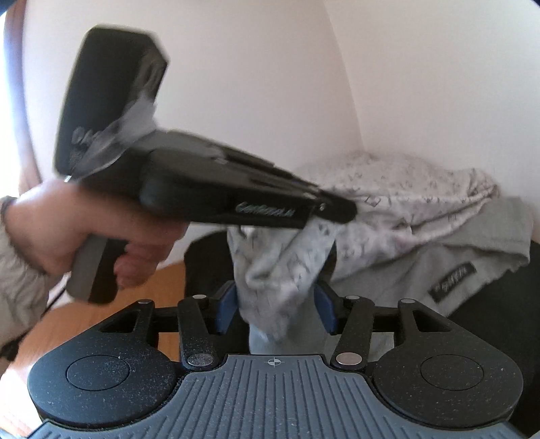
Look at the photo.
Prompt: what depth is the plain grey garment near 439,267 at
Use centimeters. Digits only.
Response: 19.6

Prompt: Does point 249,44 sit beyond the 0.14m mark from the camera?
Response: Yes.

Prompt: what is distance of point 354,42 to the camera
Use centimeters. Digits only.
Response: 35.5

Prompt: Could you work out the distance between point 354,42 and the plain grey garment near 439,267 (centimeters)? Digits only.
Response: 42.3

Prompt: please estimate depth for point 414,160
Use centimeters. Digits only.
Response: 35.4

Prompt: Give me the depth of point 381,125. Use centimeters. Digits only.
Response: 41.6

